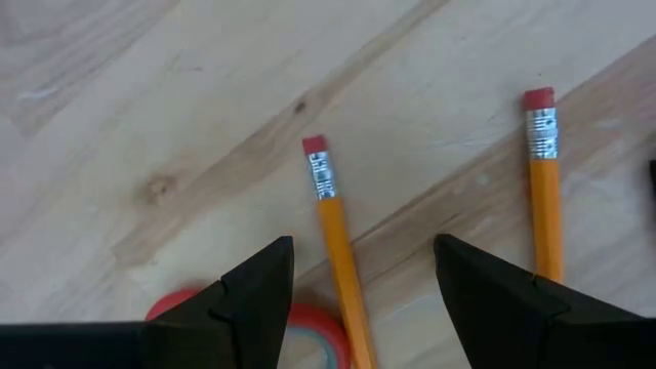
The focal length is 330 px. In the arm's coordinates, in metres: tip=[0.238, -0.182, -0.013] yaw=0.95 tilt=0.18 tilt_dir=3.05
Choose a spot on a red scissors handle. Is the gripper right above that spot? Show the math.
Red scissors handle: pixel (306, 320)
Spot straight below the gripper: (361, 243)
Error right in the image ≈ -0.018 m
Error up in the image ≈ -0.025 m
Image right, in the arm's axes = (cos(yaw), sin(yaw)) = (cos(0.95), sin(0.95)) = (0.582, 0.813)
Image up, in the arm's axes = (-sin(yaw), cos(yaw)) = (-0.813, 0.582)
Move = error right × image right + error up × image up = -0.018 × (0.582, 0.813) + (-0.025) × (-0.813, 0.582) = (0.010, -0.029) m
Target = tip + move = (0.238, -0.182) + (0.010, -0.029) = (0.248, -0.211) m
Length of the move = √(0.010² + (-0.029)²) = 0.031 m
Lined up (within 0.02 m)? 0.031 ≥ 0.02, so no
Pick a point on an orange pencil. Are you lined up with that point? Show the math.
Orange pencil: pixel (336, 246)
Spot straight below the gripper: (361, 243)
Error right in the image ≈ -0.008 m
Error up in the image ≈ 0.001 m
Image right, in the arm's axes = (cos(yaw), sin(yaw)) = (cos(0.95), sin(0.95)) = (0.582, 0.813)
Image up, in the arm's axes = (-sin(yaw), cos(yaw)) = (-0.813, 0.582)
Move = error right × image right + error up × image up = -0.008 × (0.582, 0.813) + 0.001 × (-0.813, 0.582) = (-0.005, -0.006) m
Target = tip + move = (0.238, -0.182) + (-0.005, -0.006) = (0.233, -0.188) m
Length of the move = √((-0.005)² + (-0.006)²) = 0.008 m
Lined up (within 0.02 m)? 0.008 < 0.02, so yes
